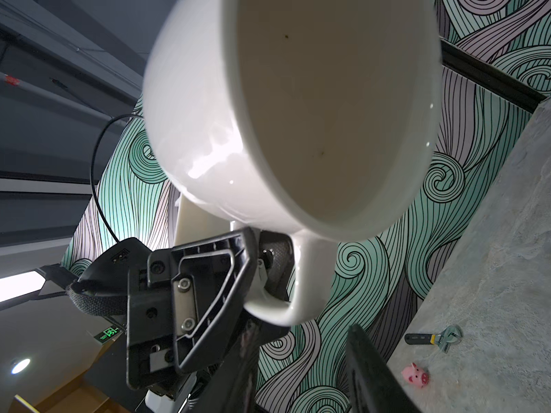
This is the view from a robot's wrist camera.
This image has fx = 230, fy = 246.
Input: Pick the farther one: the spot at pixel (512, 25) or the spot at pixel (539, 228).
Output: the spot at pixel (512, 25)
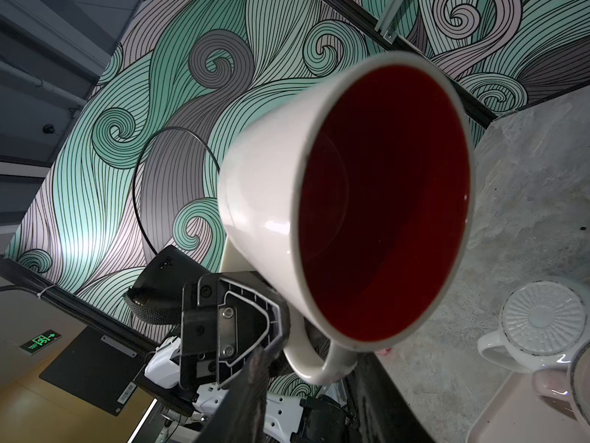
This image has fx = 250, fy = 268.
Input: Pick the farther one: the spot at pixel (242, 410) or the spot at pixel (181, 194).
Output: the spot at pixel (181, 194)
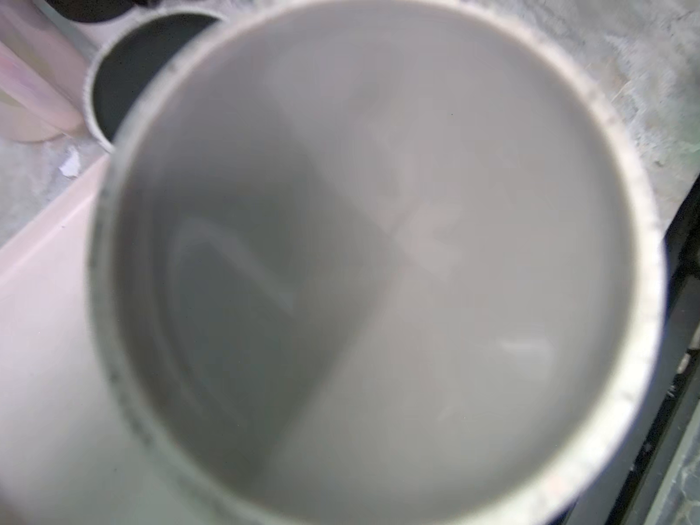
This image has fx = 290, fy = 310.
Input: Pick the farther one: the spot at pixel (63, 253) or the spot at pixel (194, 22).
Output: the spot at pixel (63, 253)
